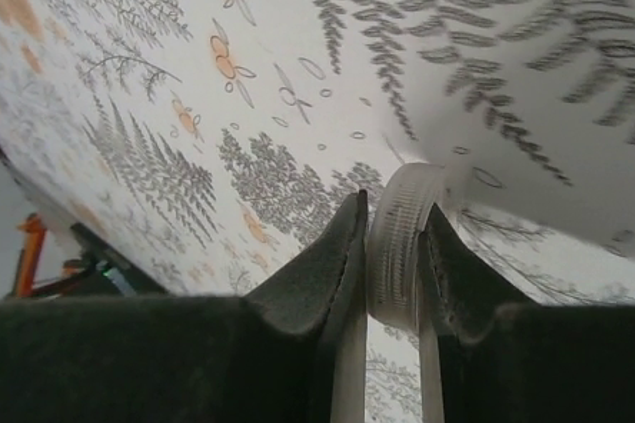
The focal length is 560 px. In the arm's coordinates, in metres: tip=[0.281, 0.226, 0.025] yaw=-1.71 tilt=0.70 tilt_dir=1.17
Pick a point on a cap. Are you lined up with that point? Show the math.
Cap: pixel (402, 223)
Spot straight below the gripper: (424, 181)
Gap right in the image ≈ 0.012 m, ignoring height (the point only appears left of the landing spot because of the viewpoint)
Gap up in the image ≈ 0.013 m, ignoring height (the point only appears below the landing spot because of the viewpoint)
Image right, in the arm's axes = (cos(yaw), sin(yaw)) = (cos(-1.71), sin(-1.71)) = (-0.139, -0.990)
Image up, in the arm's axes = (-sin(yaw), cos(yaw)) = (0.990, -0.139)
Move = gap right × image right + gap up × image up = 0.012 × (-0.139, -0.990) + 0.013 × (0.990, -0.139) = (0.011, -0.014) m
Goal = tip + move = (0.281, 0.226) + (0.011, -0.014) = (0.292, 0.212) m
Distance to move = √(0.011² + (-0.014)²) = 0.018 m
Lined up (within 0.02 m)? 0.018 < 0.02, so yes
